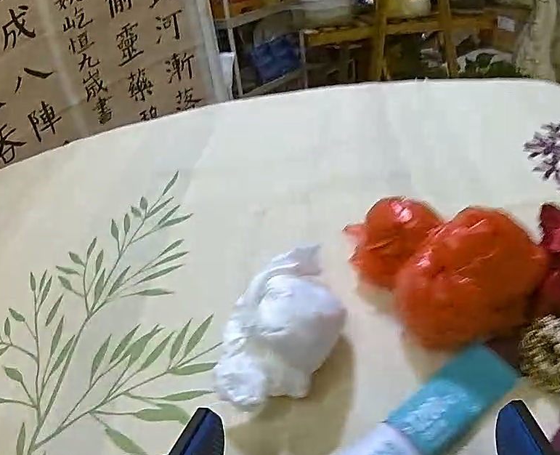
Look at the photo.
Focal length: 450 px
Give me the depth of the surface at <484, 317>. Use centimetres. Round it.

Close to 13 cm.

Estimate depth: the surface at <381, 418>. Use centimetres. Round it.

It's roughly 14 cm from the lens.

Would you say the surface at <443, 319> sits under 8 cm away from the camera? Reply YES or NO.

NO

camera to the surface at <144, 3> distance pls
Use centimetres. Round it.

About 84 cm.

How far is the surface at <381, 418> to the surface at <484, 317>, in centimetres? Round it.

roughly 5 cm

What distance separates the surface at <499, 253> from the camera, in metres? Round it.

Roughly 0.13 m.

